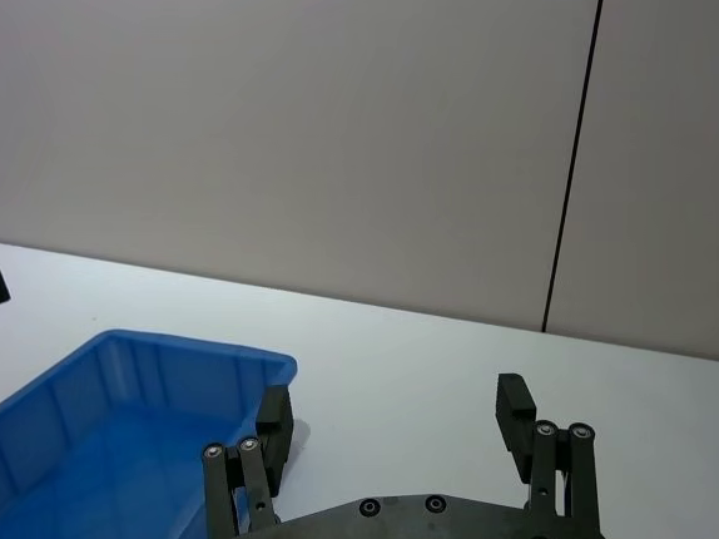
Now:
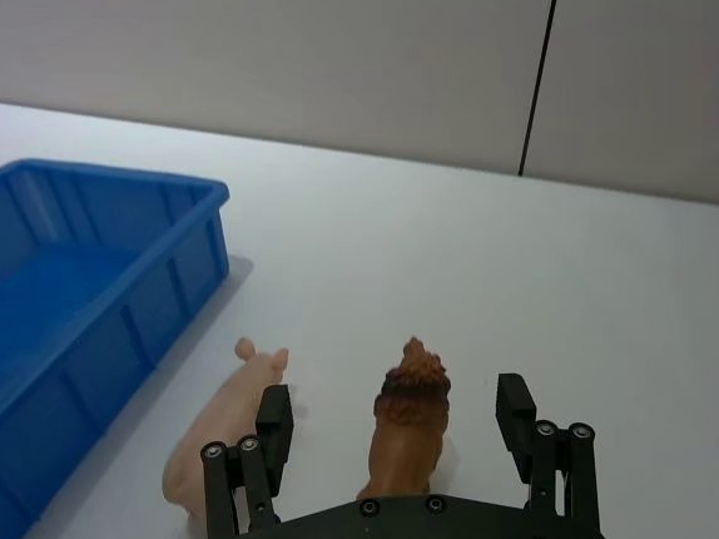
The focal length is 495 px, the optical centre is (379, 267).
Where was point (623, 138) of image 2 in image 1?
[636, 300]
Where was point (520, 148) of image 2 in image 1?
[543, 304]
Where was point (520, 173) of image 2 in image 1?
[543, 329]
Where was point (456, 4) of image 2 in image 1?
[484, 189]
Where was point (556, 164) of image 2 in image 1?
[577, 321]
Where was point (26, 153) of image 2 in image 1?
[89, 305]
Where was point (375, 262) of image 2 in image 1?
[423, 424]
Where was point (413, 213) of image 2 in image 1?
[452, 371]
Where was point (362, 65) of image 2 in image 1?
[400, 233]
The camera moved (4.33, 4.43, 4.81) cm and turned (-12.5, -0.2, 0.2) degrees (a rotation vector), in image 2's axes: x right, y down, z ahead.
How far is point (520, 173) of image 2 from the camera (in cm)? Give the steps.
In image 1: (543, 329)
Lens distortion: small
With the camera's turn undone = (543, 329) rotated by (12.5, 0.2, -0.2) degrees = (544, 220)
Shift in y = 220 − 173 = 47 px
Pixels from centre = 220 − 267 = -47 px
Depth = (focal length × move down − pixels from centre × move ahead) ÷ shift = (495 × 4.43 − (-47) × 4.81) ÷ 47 = (2192.85 − (-226.07)) ÷ 47 = 2418.92 ÷ 47 = 51.5 cm
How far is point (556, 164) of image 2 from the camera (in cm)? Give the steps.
In image 1: (577, 321)
Lens distortion: small
With the camera's turn undone = (577, 321) rotated by (12.5, 0.2, -0.2) degrees = (579, 212)
Shift in y = 212 − 164 = 48 px
Pixels from centre = 212 − 267 = -55 px
Depth = (focal length × move down − pixels from centre × move ahead) ÷ shift = (495 × 4.43 − (-55) × 4.81) ÷ 48 = (2192.85 − (-264.55)) ÷ 48 = 2457.4 ÷ 48 = 51.2 cm
